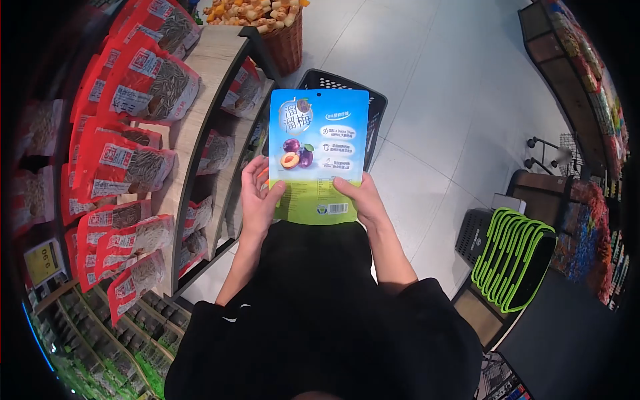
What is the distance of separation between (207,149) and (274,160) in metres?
0.468

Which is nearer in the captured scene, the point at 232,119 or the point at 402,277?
the point at 402,277

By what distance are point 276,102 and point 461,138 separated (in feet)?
4.935

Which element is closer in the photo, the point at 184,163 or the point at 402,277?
the point at 402,277

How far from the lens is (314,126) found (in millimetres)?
325

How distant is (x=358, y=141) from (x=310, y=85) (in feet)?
2.283

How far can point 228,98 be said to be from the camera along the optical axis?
2.014 ft

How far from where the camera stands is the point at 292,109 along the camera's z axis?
32.6 centimetres

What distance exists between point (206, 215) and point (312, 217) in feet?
2.229

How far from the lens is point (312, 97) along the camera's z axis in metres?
0.325

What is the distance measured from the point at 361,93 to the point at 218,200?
0.795m

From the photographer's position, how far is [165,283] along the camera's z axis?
1.777 ft

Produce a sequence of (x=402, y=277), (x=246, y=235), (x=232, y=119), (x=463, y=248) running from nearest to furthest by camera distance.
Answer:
(x=246, y=235)
(x=402, y=277)
(x=232, y=119)
(x=463, y=248)

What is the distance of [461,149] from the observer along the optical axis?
1286mm

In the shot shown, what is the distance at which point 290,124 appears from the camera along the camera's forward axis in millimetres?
331

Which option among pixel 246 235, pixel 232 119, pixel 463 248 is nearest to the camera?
pixel 246 235

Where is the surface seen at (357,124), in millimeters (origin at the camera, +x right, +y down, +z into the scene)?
(55, -144, 331)

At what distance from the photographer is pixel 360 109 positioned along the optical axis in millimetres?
326

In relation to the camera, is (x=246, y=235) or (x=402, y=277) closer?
(x=246, y=235)

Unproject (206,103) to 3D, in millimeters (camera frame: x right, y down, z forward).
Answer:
(-325, -288, 444)

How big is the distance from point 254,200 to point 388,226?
24.0 centimetres

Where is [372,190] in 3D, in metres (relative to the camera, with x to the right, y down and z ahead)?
(0.084, -0.032, 0.359)

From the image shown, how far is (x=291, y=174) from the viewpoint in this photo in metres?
0.343
